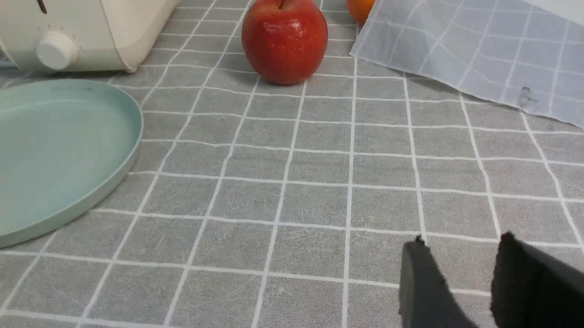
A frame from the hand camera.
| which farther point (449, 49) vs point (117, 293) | Point (449, 49). |
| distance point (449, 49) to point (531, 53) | 97mm. |
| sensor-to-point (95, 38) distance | 373mm. |
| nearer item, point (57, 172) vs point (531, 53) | Point (57, 172). |
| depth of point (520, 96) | 379mm. |
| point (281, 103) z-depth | 384mm. |
